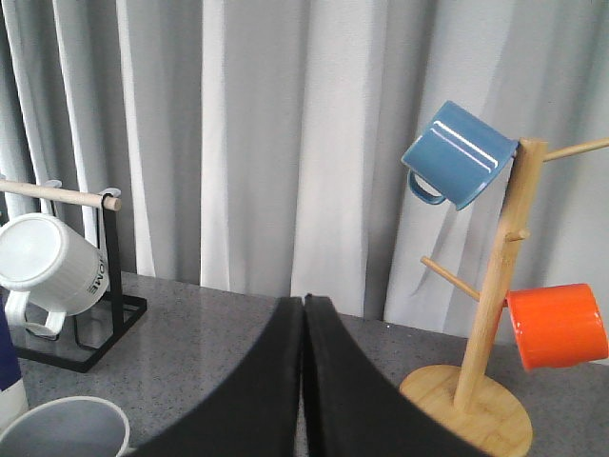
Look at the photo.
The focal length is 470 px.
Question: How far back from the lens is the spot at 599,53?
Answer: 49.5 cm

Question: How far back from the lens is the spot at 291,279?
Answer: 66.6 cm

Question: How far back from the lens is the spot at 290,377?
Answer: 8.6 cm

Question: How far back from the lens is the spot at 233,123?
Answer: 57.8 cm

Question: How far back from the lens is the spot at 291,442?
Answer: 7.7 cm

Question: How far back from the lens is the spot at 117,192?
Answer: 53.4 cm

